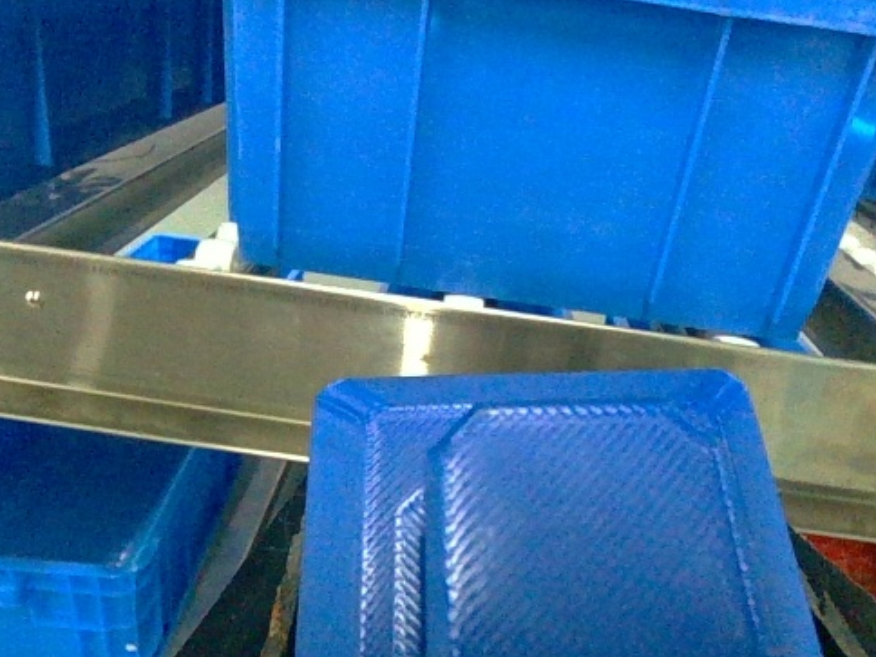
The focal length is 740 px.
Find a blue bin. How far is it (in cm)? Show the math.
Pixel: (402, 67)
Edge pixels: (230, 85), (868, 175)
Size in the image = √((868 - 230)² + (175 - 85)²) = 644 px
Real size ≈ 31.1 cm
Distance = focal length × real size / size in the image = 740 × 31.1 / 644 = 35.7 cm
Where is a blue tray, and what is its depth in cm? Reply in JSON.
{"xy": [29, 31], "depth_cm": 42.1}
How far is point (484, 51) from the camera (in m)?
0.33
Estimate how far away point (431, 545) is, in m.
0.06
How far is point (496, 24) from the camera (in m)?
0.33
